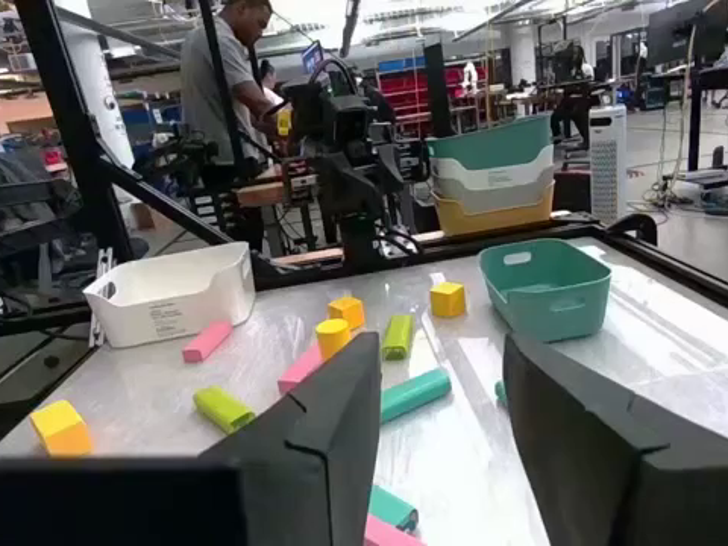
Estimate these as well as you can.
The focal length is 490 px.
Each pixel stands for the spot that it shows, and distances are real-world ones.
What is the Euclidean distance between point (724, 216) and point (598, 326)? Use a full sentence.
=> The distance separating point (724, 216) and point (598, 326) is roughly 334.0 centimeters.
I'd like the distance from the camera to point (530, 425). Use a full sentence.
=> Point (530, 425) is at a depth of 8.7 centimeters.
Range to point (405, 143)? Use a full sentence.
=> Along the camera's viewing axis, point (405, 143) is 63.5 centimeters out.
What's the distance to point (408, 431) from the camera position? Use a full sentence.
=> In camera coordinates, point (408, 431) has a depth of 38.4 centimeters.
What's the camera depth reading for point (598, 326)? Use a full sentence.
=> By my estimate, point (598, 326) is 46.6 centimeters from the camera.
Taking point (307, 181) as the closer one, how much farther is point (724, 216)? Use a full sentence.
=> The extra depth of point (724, 216) over point (307, 181) is 239.9 centimeters.
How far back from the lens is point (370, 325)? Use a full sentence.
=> The camera sees point (370, 325) at a depth of 58.5 centimeters.
